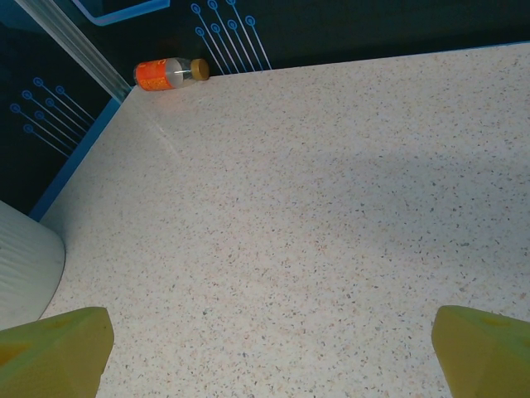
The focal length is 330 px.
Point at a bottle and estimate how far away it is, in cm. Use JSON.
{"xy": [168, 74], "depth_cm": 63.9}
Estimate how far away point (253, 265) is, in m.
0.39
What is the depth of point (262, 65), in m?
0.60
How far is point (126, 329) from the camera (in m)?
0.41
